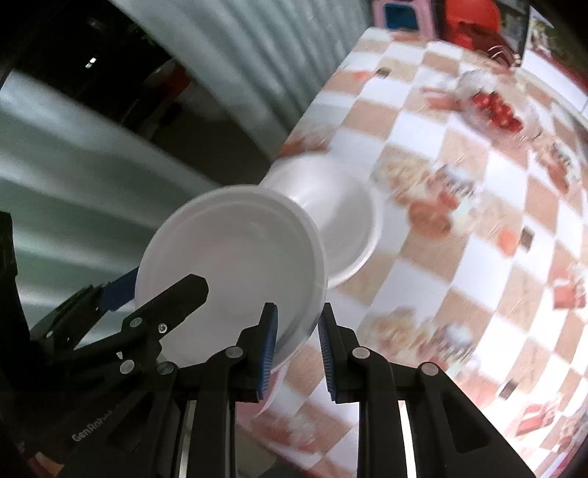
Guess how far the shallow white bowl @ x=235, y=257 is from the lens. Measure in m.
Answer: Somewhere near 0.161 m.
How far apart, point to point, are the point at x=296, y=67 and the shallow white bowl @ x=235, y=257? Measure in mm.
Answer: The distance is about 903 mm.
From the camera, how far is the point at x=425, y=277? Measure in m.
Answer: 0.212 m, roughly.
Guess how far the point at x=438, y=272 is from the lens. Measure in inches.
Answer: Close to 8.2 in.
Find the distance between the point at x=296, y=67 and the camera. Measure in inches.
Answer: I'd say 27.5 in.
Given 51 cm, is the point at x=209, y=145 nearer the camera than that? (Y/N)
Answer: N
